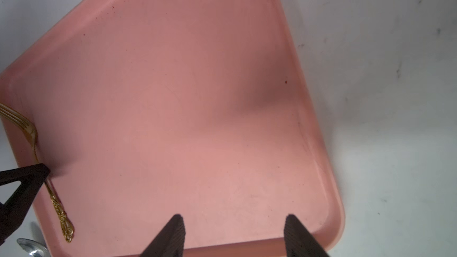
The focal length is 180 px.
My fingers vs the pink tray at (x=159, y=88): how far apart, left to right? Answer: 74 mm left
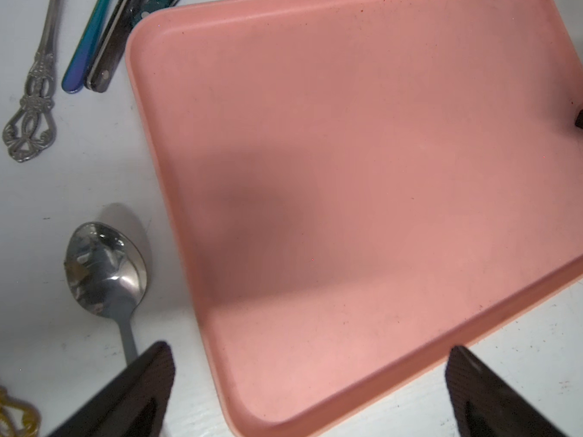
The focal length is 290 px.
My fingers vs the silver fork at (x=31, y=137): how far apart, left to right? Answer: 169 mm left
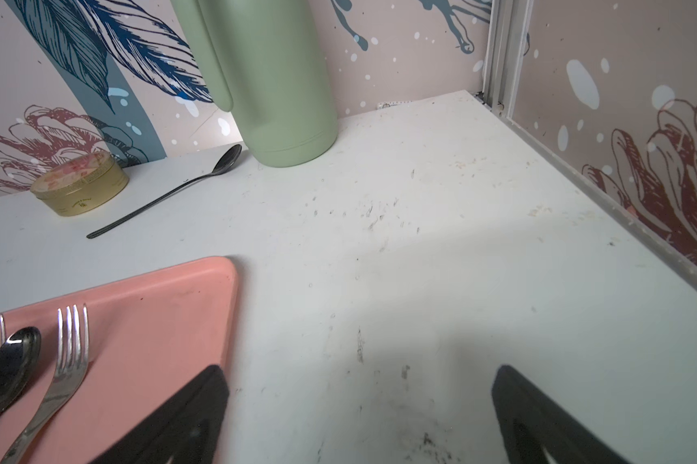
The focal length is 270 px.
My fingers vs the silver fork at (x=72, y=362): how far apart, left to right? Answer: 225 mm left
